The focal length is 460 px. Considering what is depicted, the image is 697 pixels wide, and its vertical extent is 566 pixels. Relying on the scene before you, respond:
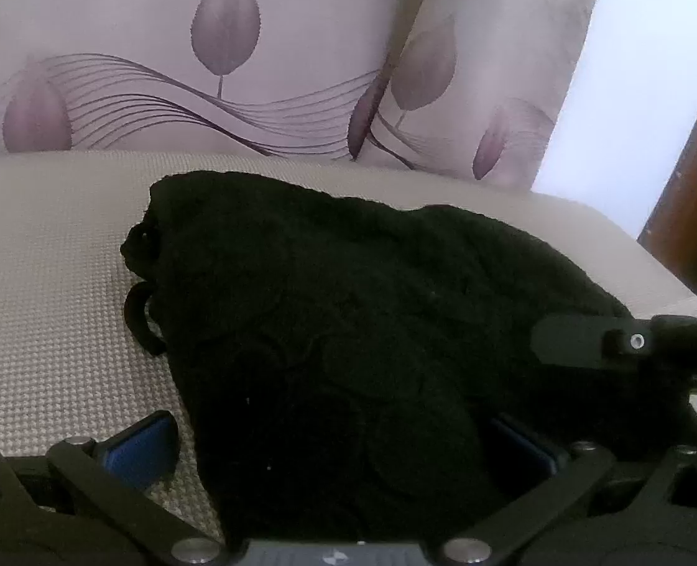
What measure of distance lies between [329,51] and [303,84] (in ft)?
0.12

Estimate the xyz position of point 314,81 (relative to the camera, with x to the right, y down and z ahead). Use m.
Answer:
(-0.027, -0.169, 0.363)

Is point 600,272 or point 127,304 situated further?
point 600,272

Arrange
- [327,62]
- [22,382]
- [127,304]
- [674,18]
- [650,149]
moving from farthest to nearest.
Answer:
[650,149] > [674,18] > [327,62] > [127,304] > [22,382]

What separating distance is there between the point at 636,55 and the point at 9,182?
699 mm

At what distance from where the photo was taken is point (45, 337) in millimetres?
164

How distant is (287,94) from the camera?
36.2 cm

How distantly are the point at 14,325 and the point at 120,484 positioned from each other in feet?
0.45

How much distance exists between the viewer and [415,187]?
0.41 m

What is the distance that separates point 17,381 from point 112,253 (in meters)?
0.09

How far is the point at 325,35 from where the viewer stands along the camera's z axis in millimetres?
340

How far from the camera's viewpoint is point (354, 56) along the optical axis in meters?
0.36

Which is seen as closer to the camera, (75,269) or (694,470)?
(694,470)

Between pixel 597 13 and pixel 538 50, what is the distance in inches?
4.74

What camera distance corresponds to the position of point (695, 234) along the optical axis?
88.3 centimetres

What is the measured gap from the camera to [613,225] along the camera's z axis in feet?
1.85

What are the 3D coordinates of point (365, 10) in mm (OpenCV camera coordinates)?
(15, -224, 335)

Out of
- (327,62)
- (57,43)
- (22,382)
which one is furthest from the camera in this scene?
(327,62)

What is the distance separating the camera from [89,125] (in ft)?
0.99

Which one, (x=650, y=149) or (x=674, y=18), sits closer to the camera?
(x=674, y=18)

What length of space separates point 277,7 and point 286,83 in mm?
66

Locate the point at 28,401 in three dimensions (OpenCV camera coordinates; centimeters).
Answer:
(-11.8, 4.3, 13.8)

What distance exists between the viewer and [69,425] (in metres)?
0.14
